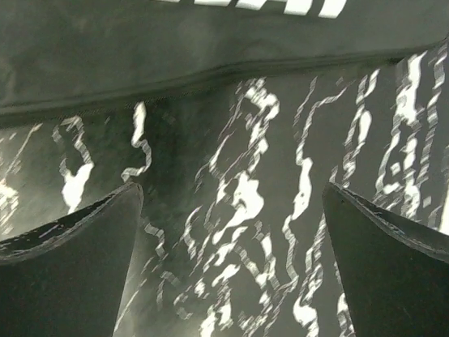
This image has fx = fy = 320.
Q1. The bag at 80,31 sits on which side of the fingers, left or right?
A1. left

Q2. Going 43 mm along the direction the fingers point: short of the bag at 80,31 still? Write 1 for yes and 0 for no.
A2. 1

